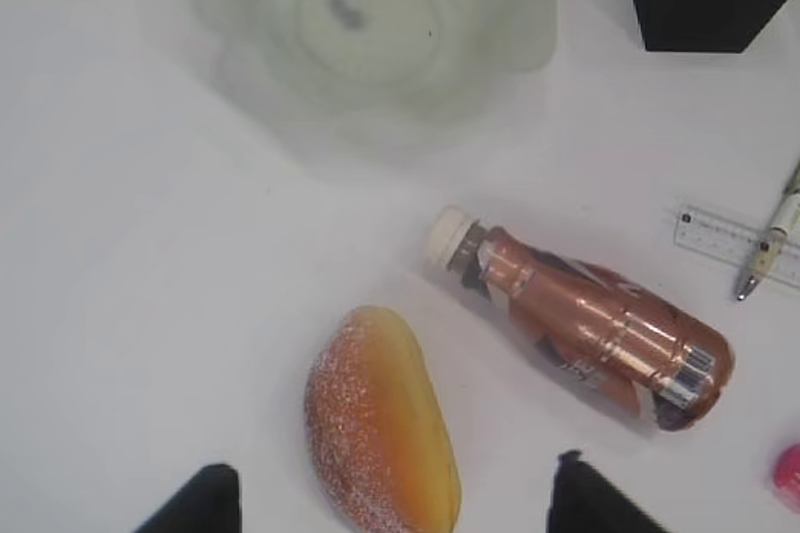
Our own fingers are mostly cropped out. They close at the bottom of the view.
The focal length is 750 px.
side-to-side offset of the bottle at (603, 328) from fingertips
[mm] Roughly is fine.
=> Looks like 105 mm right.
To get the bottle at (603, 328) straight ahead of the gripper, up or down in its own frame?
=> Move the gripper down.
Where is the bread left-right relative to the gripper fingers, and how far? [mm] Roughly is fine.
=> It comes to 5 mm left.
